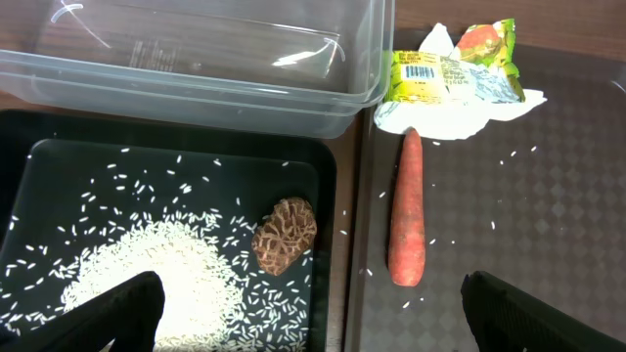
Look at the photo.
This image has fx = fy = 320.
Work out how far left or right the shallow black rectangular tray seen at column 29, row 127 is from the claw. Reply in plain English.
That's 23.0 centimetres left.

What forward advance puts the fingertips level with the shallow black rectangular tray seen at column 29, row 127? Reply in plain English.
It's 17.4 centimetres.

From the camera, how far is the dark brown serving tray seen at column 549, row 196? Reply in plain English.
Around 29.8 centimetres.

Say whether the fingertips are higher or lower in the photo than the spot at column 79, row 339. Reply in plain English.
The fingertips are higher in the photo.

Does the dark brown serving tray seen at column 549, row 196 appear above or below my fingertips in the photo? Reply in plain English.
In the photo, the dark brown serving tray seen at column 549, row 196 is above the fingertips.

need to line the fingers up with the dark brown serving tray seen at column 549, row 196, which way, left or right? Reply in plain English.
right

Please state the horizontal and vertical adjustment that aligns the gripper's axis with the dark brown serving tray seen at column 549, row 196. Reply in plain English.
It's 22.2 centimetres right and 7.6 centimetres down.

